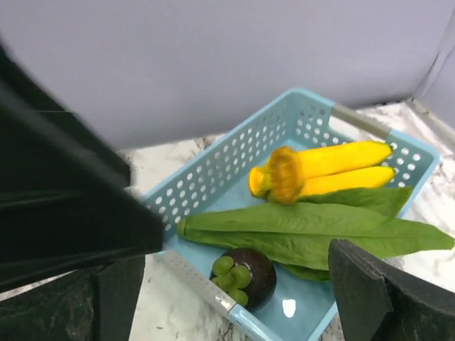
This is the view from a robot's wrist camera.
* **gripper tip distance to the basket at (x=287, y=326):** 221 mm.
